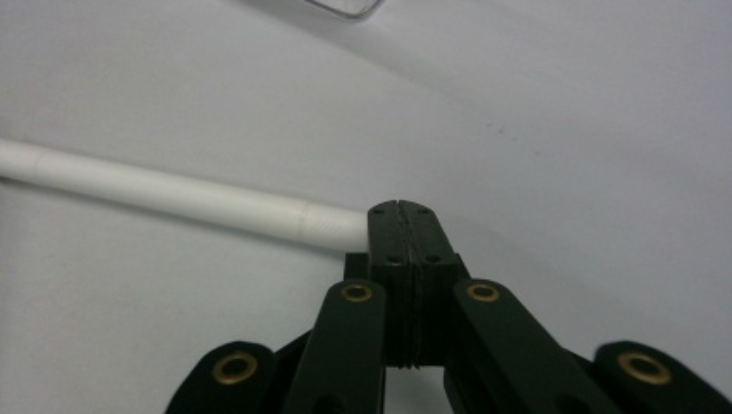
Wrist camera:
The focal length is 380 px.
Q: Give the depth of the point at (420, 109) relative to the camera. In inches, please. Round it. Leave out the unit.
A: 6
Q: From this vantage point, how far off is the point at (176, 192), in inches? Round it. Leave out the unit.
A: 5
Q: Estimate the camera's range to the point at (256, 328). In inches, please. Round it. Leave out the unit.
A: 4
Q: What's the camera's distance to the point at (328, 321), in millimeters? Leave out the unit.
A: 61
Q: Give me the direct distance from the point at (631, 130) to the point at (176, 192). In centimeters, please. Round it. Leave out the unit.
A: 17
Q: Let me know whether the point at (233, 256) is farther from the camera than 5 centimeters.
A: Yes
